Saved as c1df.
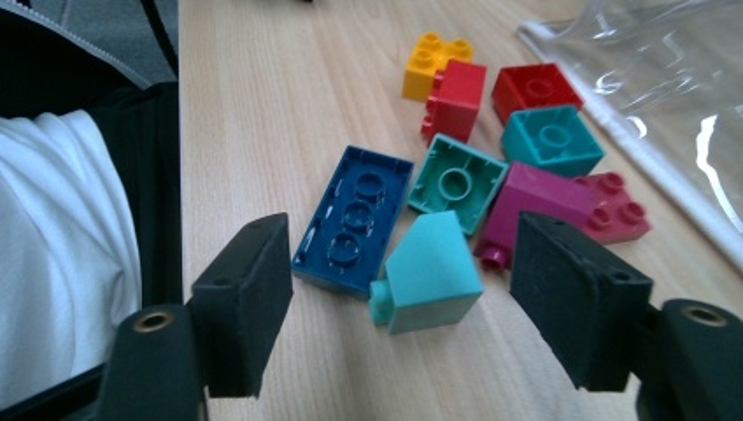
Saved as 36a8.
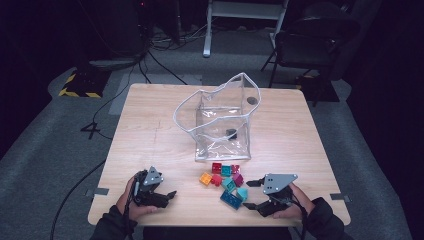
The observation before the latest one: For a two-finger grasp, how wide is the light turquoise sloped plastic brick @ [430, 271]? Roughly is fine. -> about 3 centimeters
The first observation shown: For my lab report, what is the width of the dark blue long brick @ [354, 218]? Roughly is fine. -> about 3 centimeters
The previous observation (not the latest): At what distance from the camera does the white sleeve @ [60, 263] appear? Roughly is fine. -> about 17 centimeters
